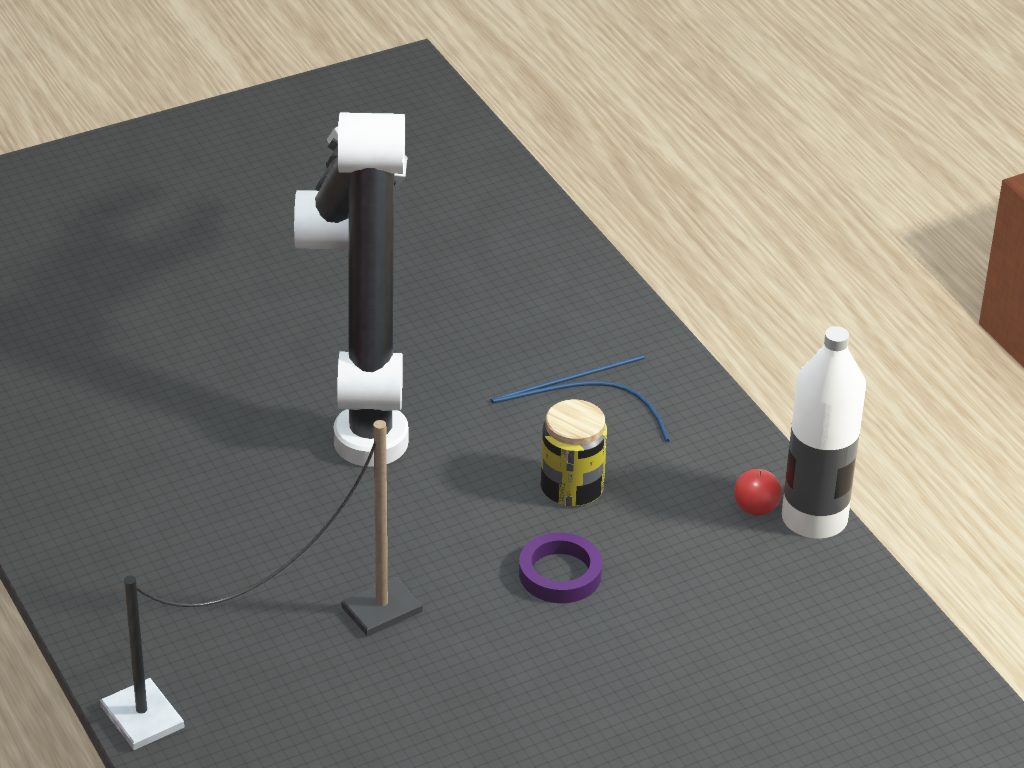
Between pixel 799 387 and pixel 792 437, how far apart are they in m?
0.087

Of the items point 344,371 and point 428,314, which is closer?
point 344,371

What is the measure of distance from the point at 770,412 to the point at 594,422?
1386 millimetres

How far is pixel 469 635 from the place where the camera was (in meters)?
3.602

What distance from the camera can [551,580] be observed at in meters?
3.647

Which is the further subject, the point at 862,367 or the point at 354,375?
the point at 862,367

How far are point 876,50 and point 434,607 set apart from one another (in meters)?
2.662

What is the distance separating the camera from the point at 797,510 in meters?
3.735

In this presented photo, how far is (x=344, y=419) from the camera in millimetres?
3860

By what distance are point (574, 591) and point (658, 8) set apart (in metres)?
2.657

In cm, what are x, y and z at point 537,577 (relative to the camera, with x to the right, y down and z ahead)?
(3.3, 24.7, 365.0)

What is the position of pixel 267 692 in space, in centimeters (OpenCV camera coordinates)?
(-30.1, 38.0, 352.0)

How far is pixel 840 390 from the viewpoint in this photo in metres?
3.599

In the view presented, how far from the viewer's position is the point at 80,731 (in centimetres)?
445.4

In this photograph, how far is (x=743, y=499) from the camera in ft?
12.318

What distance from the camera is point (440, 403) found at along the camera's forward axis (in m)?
3.943

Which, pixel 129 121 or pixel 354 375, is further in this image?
pixel 129 121
